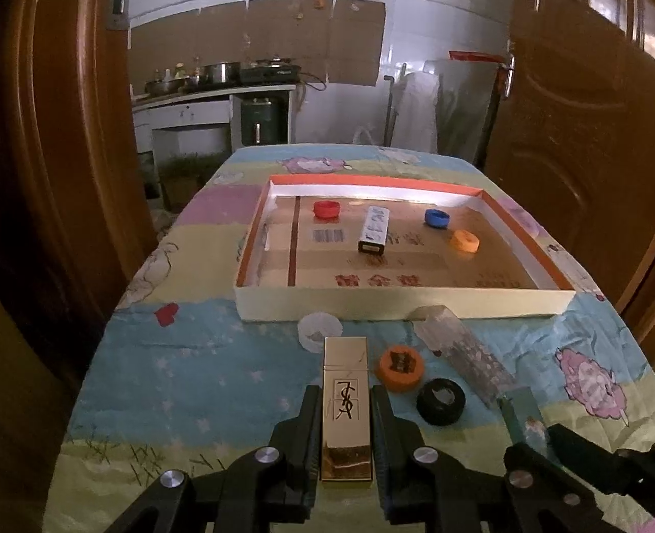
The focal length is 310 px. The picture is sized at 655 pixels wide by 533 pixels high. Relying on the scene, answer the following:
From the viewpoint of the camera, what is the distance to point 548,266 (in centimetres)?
26.7

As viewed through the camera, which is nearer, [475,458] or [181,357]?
[475,458]

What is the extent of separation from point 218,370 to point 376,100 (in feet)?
7.055

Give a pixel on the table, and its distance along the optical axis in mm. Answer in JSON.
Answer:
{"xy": [199, 396], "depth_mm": 171}

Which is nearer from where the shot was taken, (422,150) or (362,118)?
(422,150)

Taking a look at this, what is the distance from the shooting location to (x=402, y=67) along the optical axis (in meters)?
1.814

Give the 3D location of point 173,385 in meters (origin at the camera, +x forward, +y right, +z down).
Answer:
(0.176, -0.102, 0.073)

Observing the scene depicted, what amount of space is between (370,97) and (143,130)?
4.764 feet

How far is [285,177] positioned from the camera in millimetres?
390

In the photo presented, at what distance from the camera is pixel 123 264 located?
0.260m

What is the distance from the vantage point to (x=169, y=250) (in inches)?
11.71

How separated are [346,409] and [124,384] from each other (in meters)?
0.165

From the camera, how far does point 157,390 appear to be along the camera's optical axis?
6.73 inches

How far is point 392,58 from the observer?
5.845 feet

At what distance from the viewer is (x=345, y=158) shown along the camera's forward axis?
0.577 metres

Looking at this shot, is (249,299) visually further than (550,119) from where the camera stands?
No

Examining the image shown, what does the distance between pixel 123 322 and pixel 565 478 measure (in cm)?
28.7

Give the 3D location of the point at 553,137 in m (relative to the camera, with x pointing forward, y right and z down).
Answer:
(0.665, 0.624, -0.398)
